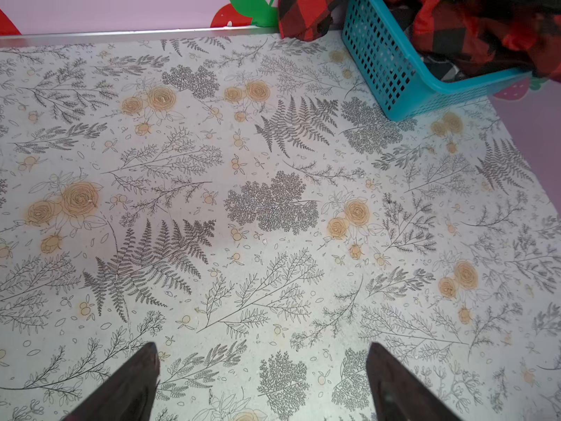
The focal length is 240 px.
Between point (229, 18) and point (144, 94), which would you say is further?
point (229, 18)

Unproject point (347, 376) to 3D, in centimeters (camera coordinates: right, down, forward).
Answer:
(7.7, 18.1, 27.4)

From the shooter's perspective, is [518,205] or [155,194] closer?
[155,194]

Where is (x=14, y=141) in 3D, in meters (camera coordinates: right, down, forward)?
(-0.325, -0.079, 0.269)

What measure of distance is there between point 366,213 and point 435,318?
0.155 metres

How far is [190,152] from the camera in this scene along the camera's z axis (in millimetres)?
315

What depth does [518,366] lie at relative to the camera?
0.325 meters

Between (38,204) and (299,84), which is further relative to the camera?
(299,84)

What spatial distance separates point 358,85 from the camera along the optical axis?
422mm

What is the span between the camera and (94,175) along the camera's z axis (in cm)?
27.8

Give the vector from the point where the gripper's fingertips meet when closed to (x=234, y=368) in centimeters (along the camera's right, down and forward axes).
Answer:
(-4.4, 10.8, 15.7)

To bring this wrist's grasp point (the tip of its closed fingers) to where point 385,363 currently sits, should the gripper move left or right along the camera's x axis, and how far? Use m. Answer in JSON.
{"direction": "right", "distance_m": 0.042}

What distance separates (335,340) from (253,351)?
99 millimetres

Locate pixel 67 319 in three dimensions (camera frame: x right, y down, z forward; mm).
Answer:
(-221, 106, 227)

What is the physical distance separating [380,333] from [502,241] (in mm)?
255

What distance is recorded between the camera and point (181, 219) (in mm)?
286

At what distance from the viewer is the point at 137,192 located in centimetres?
28.3

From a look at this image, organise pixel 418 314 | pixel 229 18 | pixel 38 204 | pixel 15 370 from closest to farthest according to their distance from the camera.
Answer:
pixel 15 370 → pixel 38 204 → pixel 418 314 → pixel 229 18

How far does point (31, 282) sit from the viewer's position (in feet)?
0.753

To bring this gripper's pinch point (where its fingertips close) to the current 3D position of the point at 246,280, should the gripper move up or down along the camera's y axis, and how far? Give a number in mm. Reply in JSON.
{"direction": "down", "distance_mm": 27}

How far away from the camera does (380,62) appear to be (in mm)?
377

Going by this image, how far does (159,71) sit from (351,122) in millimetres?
305

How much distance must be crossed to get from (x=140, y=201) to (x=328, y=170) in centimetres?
25.7

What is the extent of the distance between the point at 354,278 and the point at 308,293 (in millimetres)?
66

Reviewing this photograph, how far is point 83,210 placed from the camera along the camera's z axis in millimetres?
263

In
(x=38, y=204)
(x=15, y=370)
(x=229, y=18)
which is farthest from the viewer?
(x=229, y=18)

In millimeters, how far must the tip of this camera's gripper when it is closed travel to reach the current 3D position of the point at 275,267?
202
